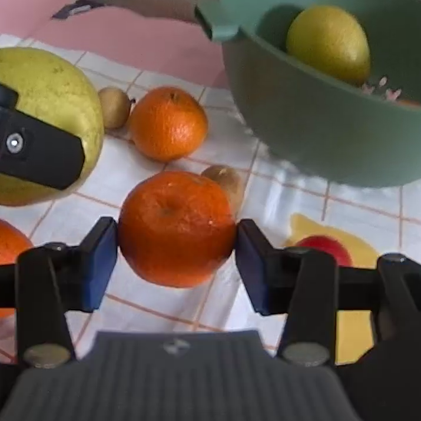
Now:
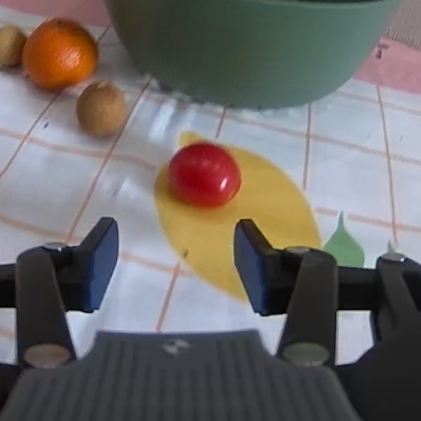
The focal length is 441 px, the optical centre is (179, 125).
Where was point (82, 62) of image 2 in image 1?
[194, 136]
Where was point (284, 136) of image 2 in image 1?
[380, 219]
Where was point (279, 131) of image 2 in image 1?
[376, 213]
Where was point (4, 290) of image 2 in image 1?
on the gripper
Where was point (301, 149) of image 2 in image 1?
[395, 231]
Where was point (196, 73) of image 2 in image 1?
[313, 163]
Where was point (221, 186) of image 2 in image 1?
hidden
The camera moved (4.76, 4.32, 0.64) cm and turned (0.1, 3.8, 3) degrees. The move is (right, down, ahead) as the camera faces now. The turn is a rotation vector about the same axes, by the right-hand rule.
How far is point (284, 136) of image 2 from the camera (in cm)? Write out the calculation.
Same point in image 1: (380, 219)
Lens distortion: too large to triangulate
Estimated depth ≈ 23.5 cm
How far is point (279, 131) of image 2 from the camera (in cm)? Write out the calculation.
Same point in image 1: (376, 213)
Lens distortion: too large to triangulate
Estimated depth ≈ 23.8 cm
